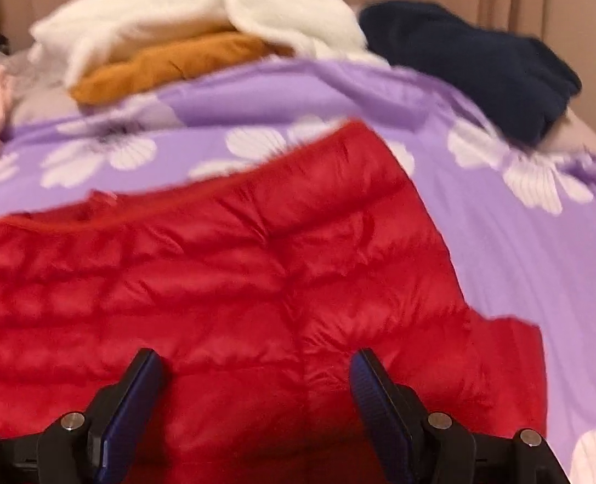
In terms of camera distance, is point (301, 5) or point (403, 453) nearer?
point (403, 453)

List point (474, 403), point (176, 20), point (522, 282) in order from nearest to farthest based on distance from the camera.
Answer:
point (474, 403), point (522, 282), point (176, 20)

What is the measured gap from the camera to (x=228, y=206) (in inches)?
5.96

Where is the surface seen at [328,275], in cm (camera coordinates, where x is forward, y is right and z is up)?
(14.0, 1.3, -1.4)

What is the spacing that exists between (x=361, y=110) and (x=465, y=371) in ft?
1.105

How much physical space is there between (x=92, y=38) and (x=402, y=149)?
434mm

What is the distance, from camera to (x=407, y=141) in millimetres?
366

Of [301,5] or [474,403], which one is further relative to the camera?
[301,5]

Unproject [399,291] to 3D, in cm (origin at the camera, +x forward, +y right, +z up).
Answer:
(13.3, 4.2, -1.9)

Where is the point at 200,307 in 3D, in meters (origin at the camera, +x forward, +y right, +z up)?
(0.126, -0.038, -0.025)

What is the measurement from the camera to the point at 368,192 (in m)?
0.158

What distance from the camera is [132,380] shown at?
81 mm

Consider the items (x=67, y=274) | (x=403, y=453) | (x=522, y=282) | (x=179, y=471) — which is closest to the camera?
(x=403, y=453)

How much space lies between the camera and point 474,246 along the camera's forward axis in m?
0.240

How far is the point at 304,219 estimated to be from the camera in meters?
0.152

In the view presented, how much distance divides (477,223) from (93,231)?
0.909 feet

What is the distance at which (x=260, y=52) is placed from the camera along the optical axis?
1.214ft

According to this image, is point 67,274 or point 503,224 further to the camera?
point 503,224

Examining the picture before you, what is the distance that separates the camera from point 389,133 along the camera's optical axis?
378 mm

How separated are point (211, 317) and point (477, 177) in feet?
1.012

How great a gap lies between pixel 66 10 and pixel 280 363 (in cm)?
57.9

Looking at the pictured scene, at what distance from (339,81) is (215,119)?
0.518 feet

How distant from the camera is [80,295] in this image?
0.122 metres
